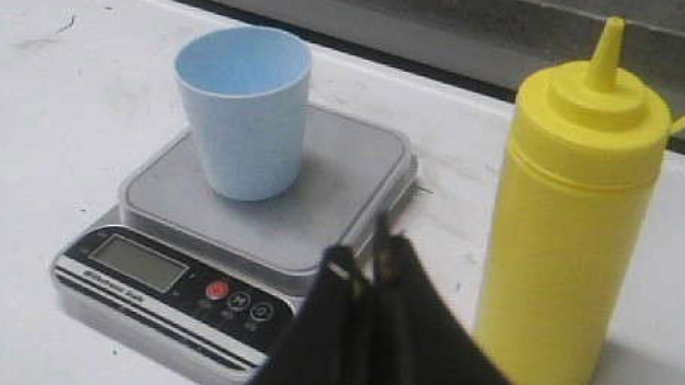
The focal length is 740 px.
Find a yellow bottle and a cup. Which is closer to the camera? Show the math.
Yellow bottle: pixel (589, 134), depth ~ 28.5 cm
Cup: pixel (243, 77), depth ~ 43.2 cm
Depths: 28.5 < 43.2
Closer to the camera: yellow bottle
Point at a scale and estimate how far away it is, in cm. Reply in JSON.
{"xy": [186, 273], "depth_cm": 40.4}
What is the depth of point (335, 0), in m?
0.64
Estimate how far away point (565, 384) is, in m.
0.36
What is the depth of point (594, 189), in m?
0.29
